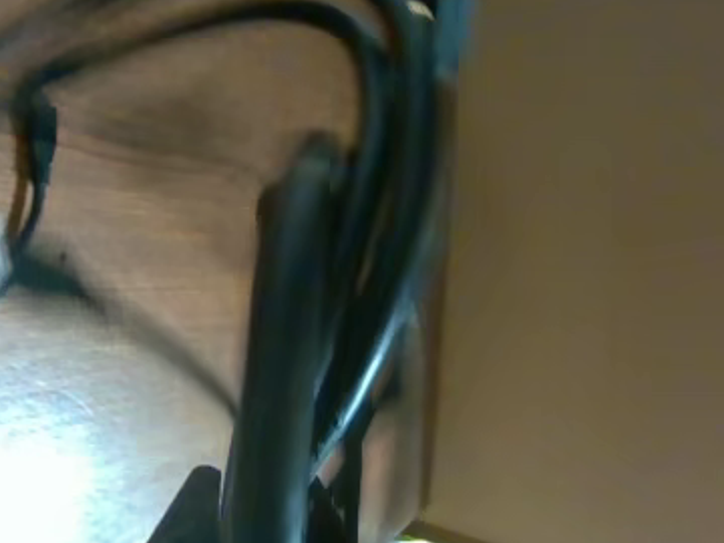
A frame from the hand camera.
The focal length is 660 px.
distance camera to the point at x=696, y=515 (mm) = 737
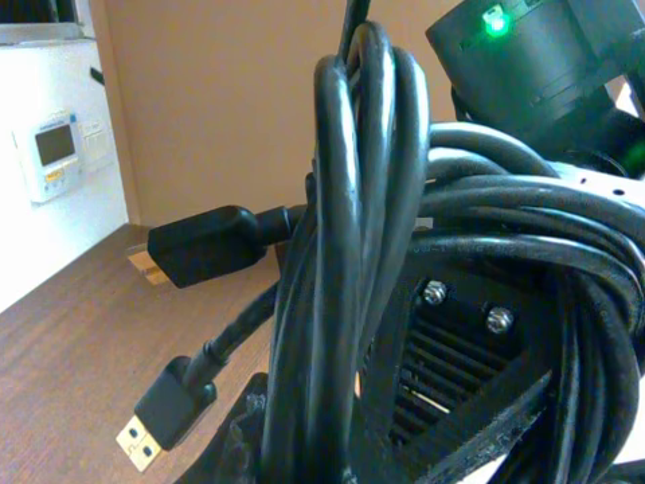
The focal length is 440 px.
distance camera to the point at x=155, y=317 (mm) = 670
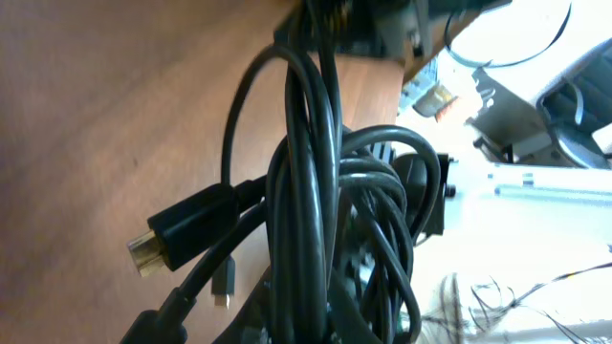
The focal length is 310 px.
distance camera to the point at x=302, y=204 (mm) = 81
